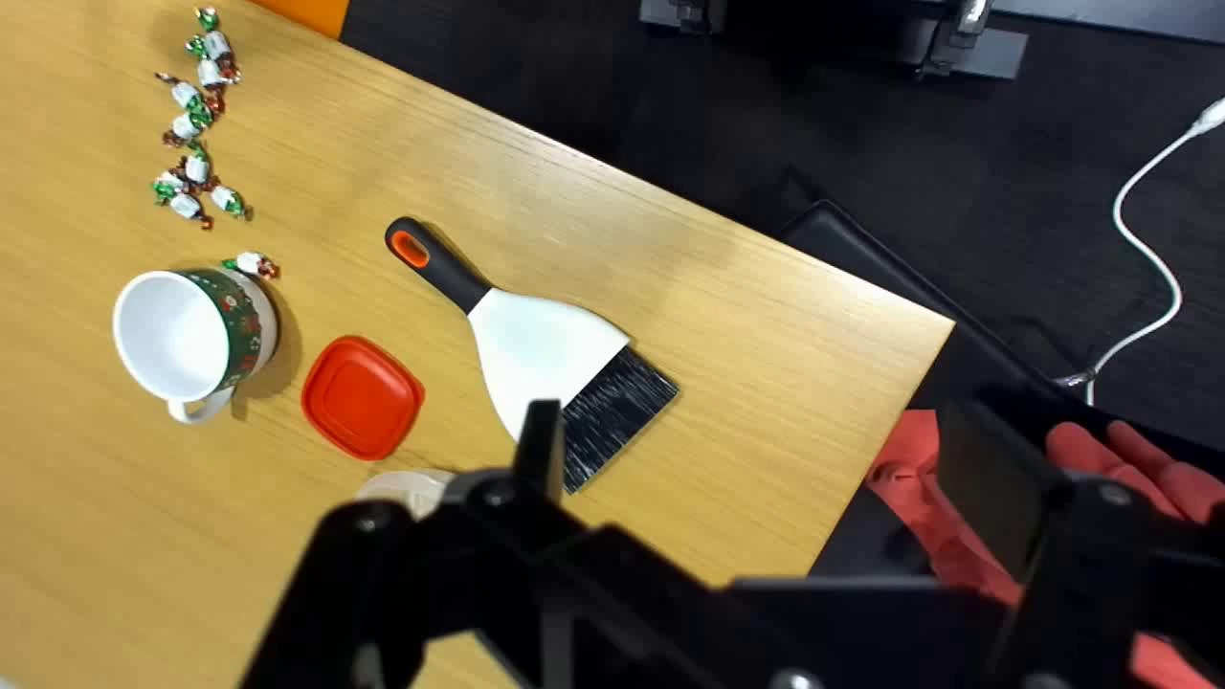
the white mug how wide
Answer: 5.4 inches
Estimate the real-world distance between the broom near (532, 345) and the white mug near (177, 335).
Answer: 14.1 inches
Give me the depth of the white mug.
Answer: 27.2 inches
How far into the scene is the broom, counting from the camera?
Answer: 25.5 inches
